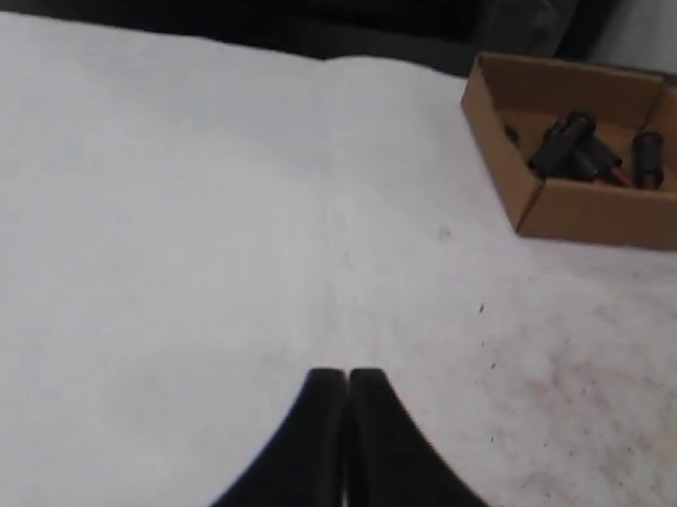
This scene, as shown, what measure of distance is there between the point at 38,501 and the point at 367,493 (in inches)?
7.06

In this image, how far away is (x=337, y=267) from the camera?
33.1cm

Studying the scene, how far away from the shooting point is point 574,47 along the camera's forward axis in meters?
1.494

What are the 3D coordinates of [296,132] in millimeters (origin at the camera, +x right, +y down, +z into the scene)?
(-27, -80, 420)

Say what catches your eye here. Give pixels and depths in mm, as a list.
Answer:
- box [607,219]: 375 mm

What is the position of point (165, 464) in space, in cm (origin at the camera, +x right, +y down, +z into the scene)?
(-6.3, 7.7, 23.7)

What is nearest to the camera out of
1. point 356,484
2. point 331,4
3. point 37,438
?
point 356,484

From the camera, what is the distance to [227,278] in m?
0.311

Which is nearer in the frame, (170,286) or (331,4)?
(170,286)

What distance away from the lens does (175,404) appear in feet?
0.839

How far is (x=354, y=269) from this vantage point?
334mm

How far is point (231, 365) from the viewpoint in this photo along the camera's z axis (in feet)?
0.900

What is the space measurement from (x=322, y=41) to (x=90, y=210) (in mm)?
281

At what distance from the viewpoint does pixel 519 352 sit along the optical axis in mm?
313

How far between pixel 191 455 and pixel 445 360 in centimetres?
12.2

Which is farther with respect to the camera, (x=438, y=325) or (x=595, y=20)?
(x=595, y=20)

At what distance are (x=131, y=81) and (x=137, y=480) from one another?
28.1cm

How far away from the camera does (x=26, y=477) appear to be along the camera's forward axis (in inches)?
8.85
